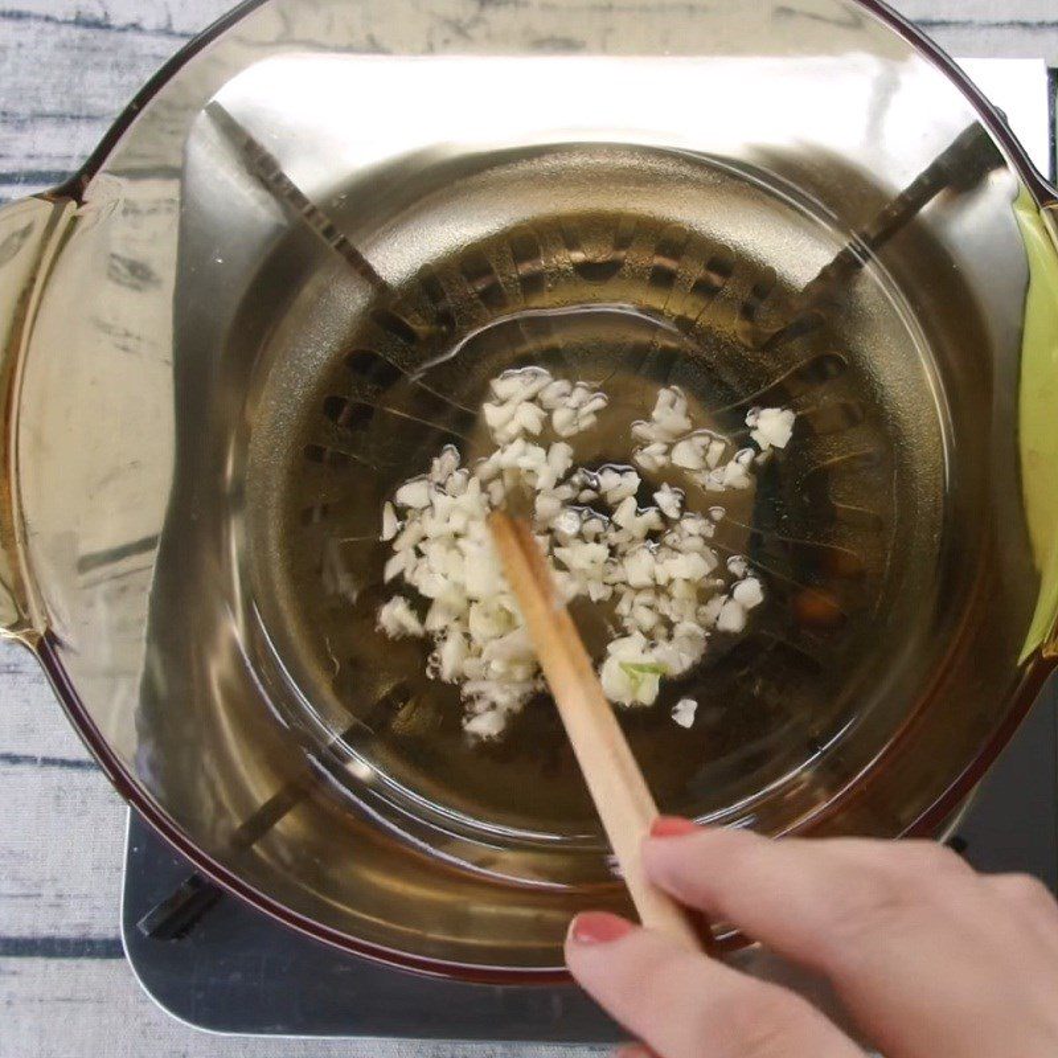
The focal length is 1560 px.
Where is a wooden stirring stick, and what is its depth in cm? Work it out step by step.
Position in the image: (589, 725)
Edge pixels: (497, 511), (688, 947)
Apparent size = √((688 - 497)² + (947 - 511)²) = 476 px
Real size ≈ 13.0 cm
Distance = focal length · real size / apparent size = 1560 · 13.0 / 476 = 42.6 cm
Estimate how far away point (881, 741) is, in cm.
48.5
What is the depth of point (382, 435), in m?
0.543
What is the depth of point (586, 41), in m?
0.530
